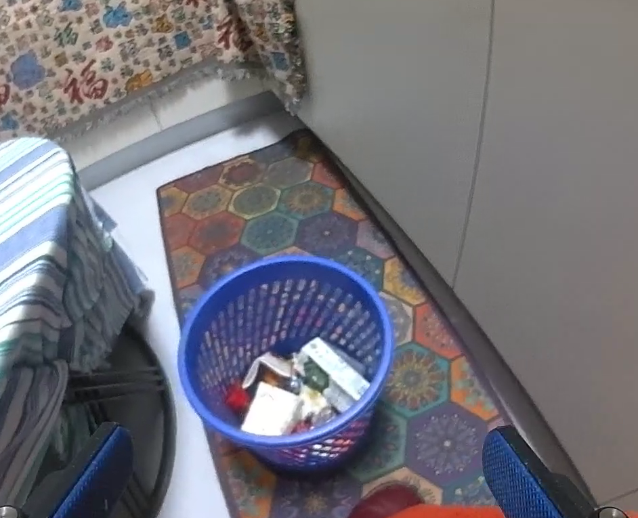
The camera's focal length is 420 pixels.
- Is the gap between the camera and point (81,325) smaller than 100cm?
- yes
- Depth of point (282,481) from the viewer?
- It's 54.0cm away.
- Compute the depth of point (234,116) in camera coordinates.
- Maybe 117.9cm.
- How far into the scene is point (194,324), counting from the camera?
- Looks like 45.9cm.
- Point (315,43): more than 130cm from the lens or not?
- no
